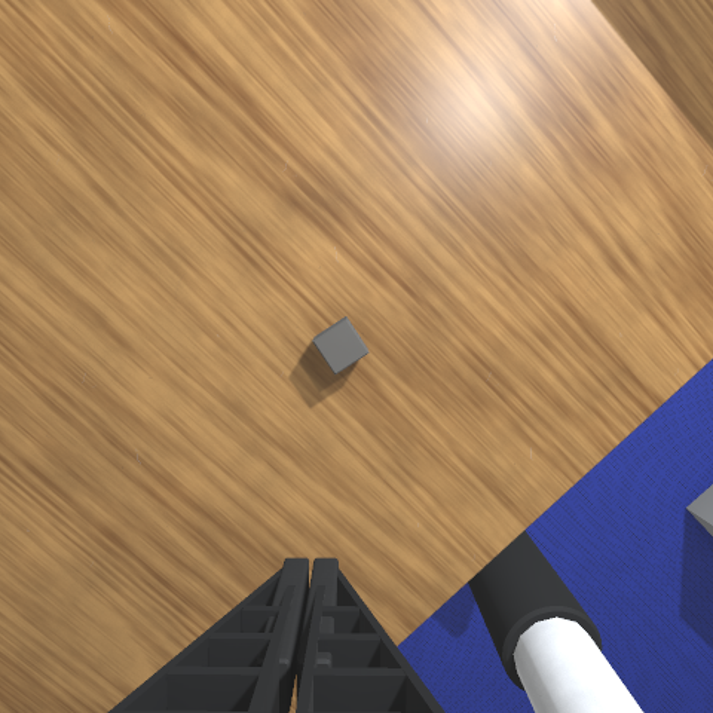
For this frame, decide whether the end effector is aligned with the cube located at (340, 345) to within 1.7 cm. No.
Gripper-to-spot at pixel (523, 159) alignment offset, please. Right by 14.4 cm; up by 18.4 cm.
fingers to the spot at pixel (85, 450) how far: Approx. 37.2 cm.
